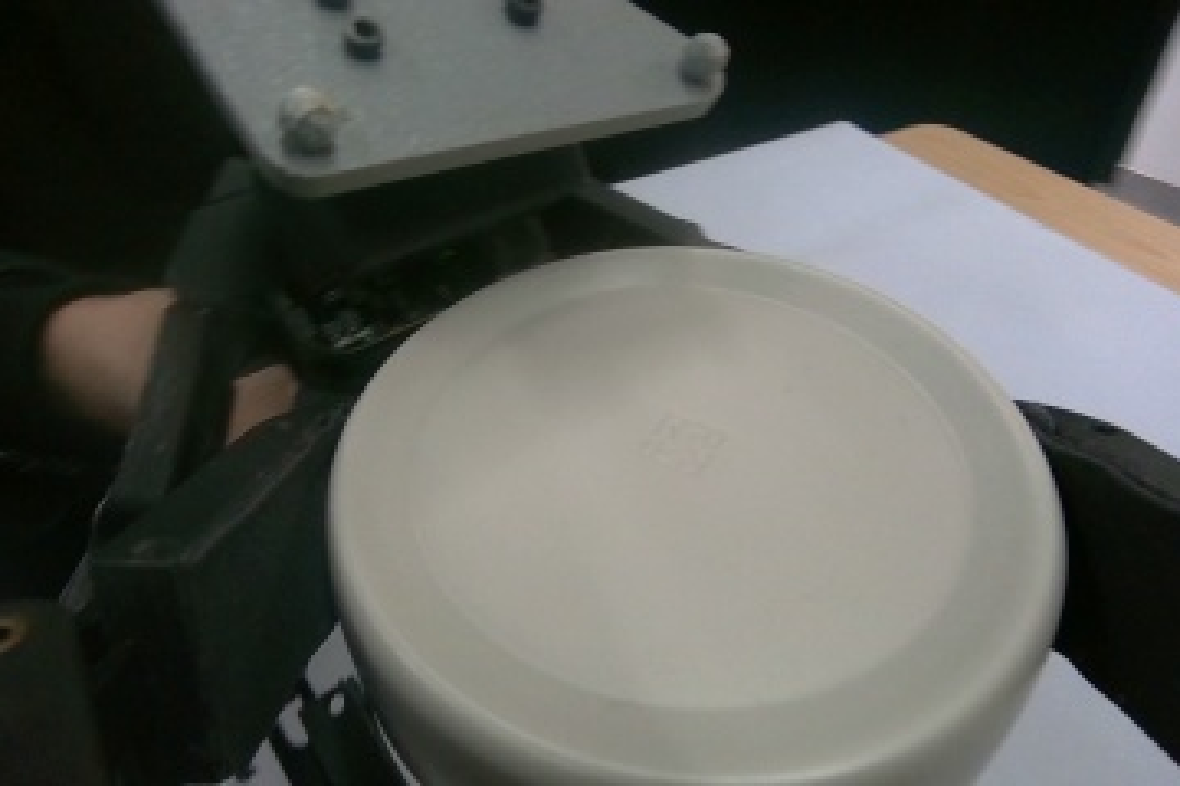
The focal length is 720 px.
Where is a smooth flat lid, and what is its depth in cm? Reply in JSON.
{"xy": [686, 476], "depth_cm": 7.4}
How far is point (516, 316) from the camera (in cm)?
9.1
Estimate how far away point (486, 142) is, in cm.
9.7
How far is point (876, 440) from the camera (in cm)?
7.8
